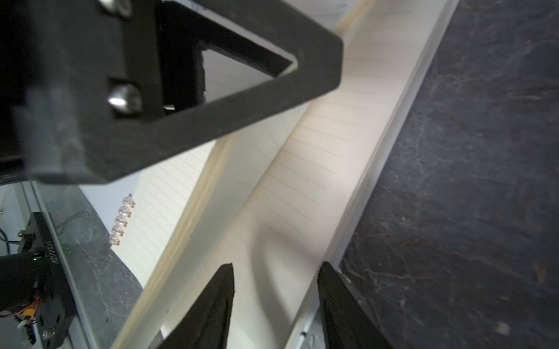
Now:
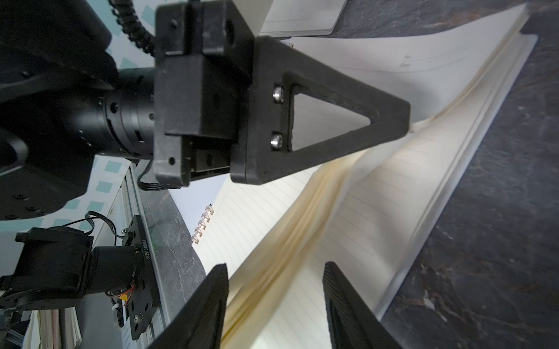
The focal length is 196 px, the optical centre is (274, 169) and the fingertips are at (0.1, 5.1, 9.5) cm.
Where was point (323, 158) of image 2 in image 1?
[222, 127]
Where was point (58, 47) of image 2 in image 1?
out of view
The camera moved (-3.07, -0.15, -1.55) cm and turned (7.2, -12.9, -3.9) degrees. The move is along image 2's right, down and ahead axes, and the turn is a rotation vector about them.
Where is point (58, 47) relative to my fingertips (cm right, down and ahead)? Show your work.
Same point in image 1: out of view, so can't triangulate
Depth: about 8.9 cm
Right of the camera: about -9.8 cm
Down from the camera: about -5.2 cm
Offset = (right, down, depth) - fingertips = (-9.8, -5.2, 8.9) - (0.1, 5.1, 9.5) = (-9.9, -10.3, -0.6) cm
Between the fingers? no
